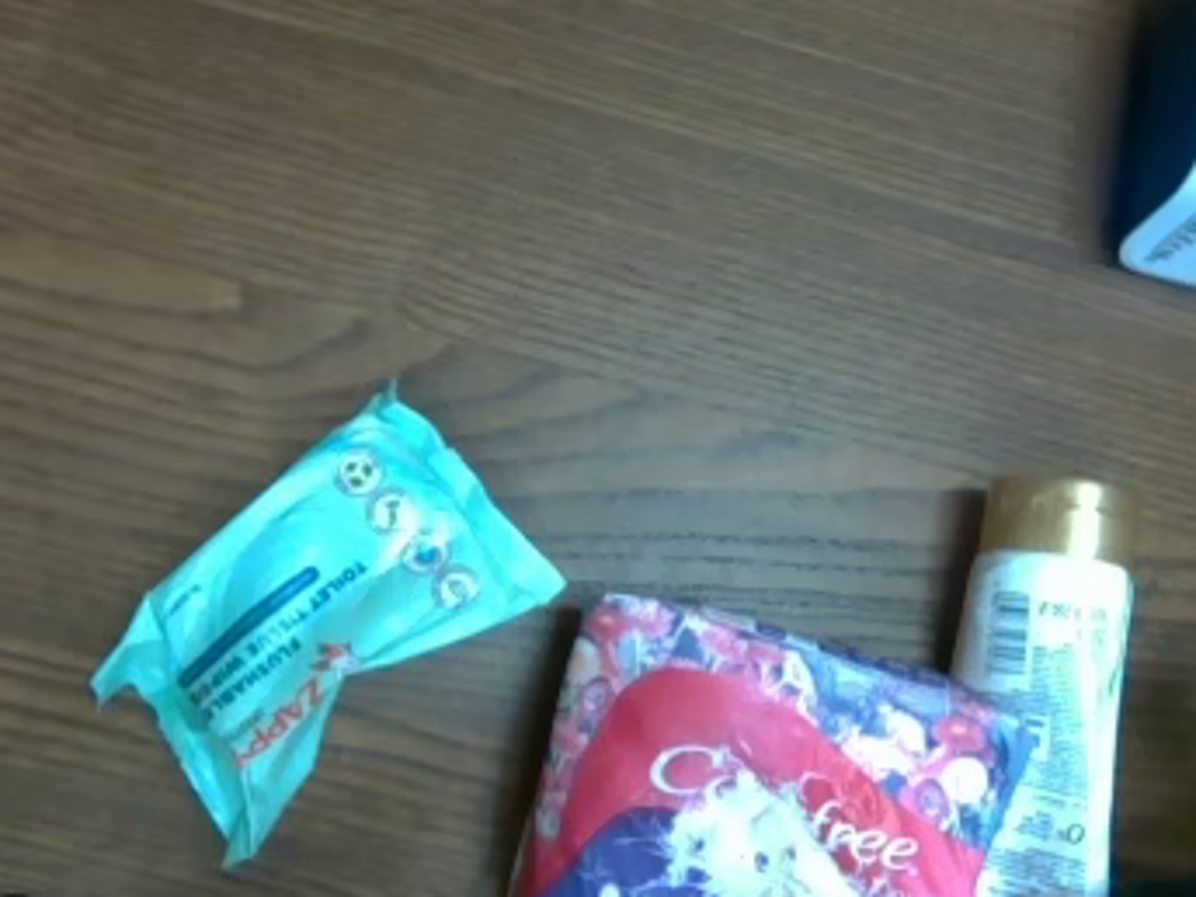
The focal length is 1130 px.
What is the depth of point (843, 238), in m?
0.39
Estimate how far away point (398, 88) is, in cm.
37.2
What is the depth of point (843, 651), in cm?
32.1
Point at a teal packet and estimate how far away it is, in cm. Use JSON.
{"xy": [370, 561], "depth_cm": 32.9}
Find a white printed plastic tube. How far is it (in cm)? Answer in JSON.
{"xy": [1051, 582], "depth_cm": 34.0}
